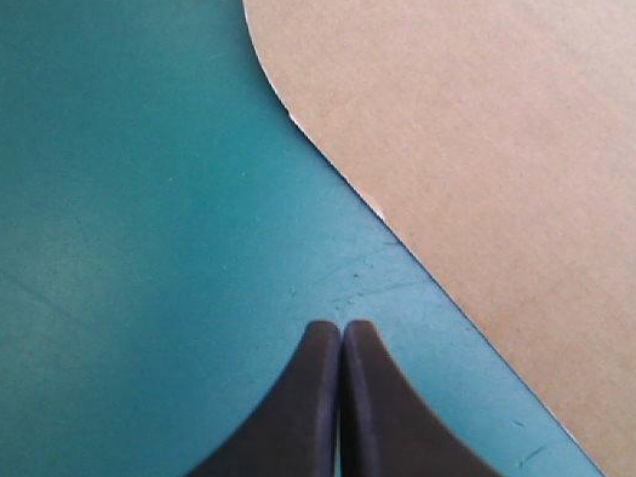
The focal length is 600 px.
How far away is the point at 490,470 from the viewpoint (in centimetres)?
7.3

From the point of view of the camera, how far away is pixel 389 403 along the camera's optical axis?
0.09 metres

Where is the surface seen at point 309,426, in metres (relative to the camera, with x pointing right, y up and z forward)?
(-0.001, -0.025, 0.082)

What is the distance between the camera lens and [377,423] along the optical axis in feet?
0.27

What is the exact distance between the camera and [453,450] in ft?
0.25

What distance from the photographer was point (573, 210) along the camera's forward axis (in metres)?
0.24

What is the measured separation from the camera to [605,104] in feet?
0.80

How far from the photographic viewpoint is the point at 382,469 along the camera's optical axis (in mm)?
72

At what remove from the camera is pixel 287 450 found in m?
0.08

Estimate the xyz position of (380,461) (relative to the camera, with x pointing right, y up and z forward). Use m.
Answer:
(0.008, -0.027, 0.074)

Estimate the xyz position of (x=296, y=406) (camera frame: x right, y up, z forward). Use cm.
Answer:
(-0.3, -2.4, 8.7)

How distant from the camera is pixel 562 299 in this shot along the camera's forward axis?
232 millimetres
